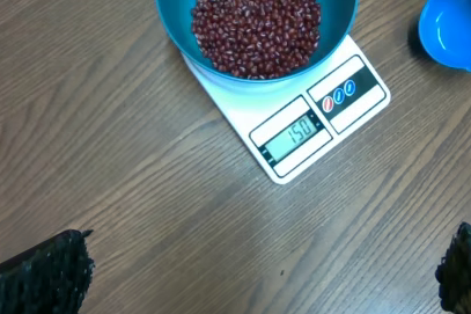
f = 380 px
The side-to-side move that centers the gripper on the display at (299,131) is 2.6 centimeters right.
Depth-wise, along the approach, the display at (299,131) lies in front of the fingers by 26.0 centimeters.
